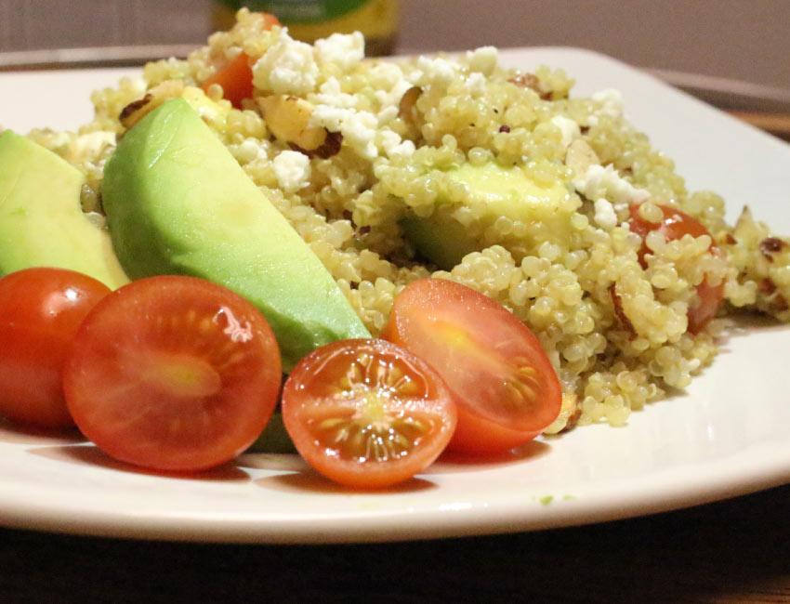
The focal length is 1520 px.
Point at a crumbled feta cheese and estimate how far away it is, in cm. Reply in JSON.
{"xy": [609, 186], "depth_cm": 23.2}
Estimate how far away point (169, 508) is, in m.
0.166
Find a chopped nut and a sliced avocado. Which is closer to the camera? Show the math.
Chopped nut: at (294, 123), depth ≈ 23.0 cm
Sliced avocado: at (217, 229), depth ≈ 20.6 cm
Comparison: 20.6 < 23.0
Closer: sliced avocado
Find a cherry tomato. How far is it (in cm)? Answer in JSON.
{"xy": [173, 374], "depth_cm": 18.5}
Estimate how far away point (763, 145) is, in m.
0.298
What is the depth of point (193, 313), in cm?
18.7
